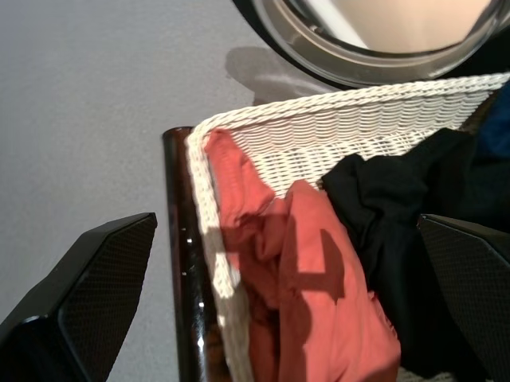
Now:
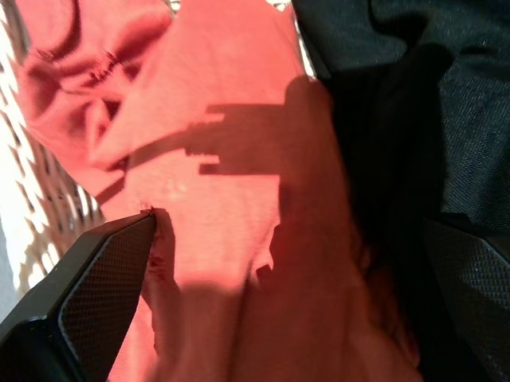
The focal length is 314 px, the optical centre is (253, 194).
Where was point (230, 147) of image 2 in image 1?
[310, 234]
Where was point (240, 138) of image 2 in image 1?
[313, 230]
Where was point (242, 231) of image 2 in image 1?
[320, 266]
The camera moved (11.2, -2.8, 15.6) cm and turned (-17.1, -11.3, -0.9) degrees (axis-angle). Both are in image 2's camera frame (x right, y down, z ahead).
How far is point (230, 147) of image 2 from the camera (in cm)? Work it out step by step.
Match in image 1: (310, 234)
Lens distortion: small
With the camera's turn undone = (310, 234) rotated by (17.1, 11.3, 0.9) degrees = (378, 140)
Disparity in x = 378 − 230 = 148 px
Pixels from centre = 378 − 253 = 125 px
Depth = (focal length × move right − pixels from centre × move ahead) / disparity = (314 × 11.2 − 125 × 15.6) / 148 = (3516.8 − 1950) / 148 = 1566.8 / 148 = 10.6 cm
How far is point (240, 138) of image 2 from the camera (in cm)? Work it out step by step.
Match in image 1: (313, 230)
Lens distortion: small
With the camera's turn undone = (313, 230) rotated by (17.1, 11.3, 0.9) degrees = (382, 136)
Disparity in x = 382 − 240 = 142 px
Pixels from centre = 382 − 253 = 129 px
Depth = (focal length × move right − pixels from centre × move ahead) / disparity = (314 × 11.2 − 129 × 15.6) / 142 = (3516.8 − 2012.4) / 142 = 1504.4 / 142 = 10.6 cm
